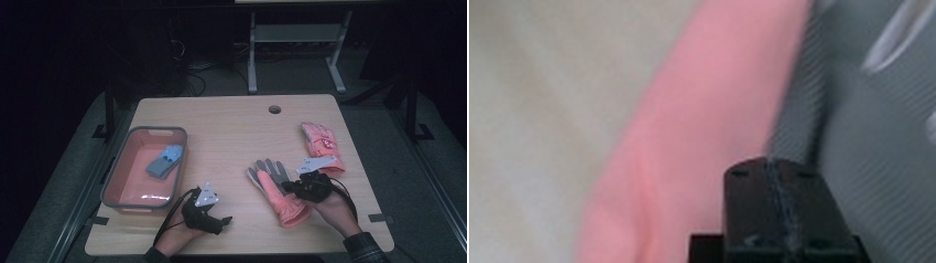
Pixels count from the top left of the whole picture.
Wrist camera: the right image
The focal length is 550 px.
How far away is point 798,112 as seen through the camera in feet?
0.549

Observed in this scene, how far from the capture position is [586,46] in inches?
8.26

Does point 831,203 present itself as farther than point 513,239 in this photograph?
No

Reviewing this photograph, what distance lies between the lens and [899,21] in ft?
0.631

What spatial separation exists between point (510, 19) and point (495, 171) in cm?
6.9

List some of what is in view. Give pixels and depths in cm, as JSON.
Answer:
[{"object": "glove", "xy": [884, 97], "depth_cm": 17.9}]

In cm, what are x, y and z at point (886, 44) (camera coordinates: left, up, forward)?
(-6.4, 3.0, 19.0)

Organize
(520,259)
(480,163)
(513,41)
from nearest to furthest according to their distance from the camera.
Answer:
(520,259) < (480,163) < (513,41)

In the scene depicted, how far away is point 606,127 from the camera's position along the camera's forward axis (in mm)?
190

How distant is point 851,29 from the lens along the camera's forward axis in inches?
7.66

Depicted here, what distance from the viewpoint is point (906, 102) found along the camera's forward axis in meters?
0.177

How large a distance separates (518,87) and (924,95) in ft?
0.466

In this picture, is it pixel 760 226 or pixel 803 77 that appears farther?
pixel 803 77

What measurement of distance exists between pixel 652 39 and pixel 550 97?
43mm

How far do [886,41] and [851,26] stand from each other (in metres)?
0.014

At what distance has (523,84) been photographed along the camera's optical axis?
0.204 metres

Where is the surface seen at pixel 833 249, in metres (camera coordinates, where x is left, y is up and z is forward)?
(-0.018, -0.016, 0.074)

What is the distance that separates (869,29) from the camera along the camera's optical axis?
0.632ft
